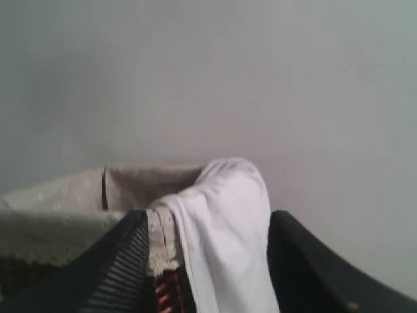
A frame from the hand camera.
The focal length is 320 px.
Compared with the jaws, the white T-shirt at (228, 222) is off to the right.
The camera is separated from the white T-shirt at (228, 222) by 35 centimetres.
